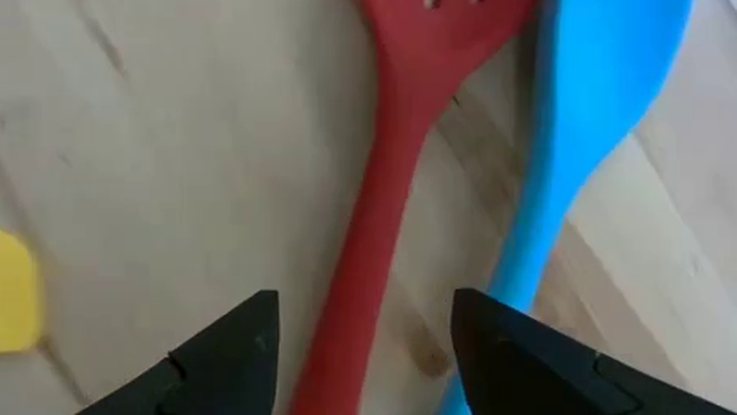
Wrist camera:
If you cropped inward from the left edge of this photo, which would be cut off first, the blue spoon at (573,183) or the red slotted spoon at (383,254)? the red slotted spoon
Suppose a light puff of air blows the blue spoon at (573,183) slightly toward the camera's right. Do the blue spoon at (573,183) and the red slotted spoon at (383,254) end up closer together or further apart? further apart
